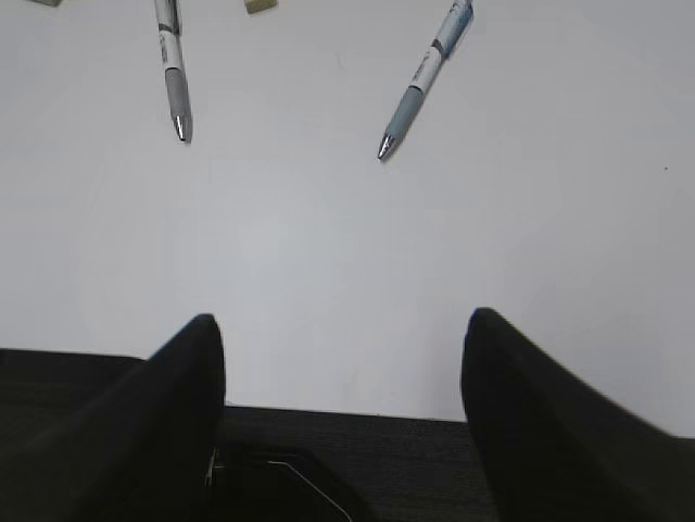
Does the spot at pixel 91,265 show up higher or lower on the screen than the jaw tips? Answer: higher
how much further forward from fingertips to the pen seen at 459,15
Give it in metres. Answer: 0.297 metres
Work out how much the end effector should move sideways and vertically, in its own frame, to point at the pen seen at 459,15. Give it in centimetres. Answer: right by 8.5 centimetres / up by 6.1 centimetres
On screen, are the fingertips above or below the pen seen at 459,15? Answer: below
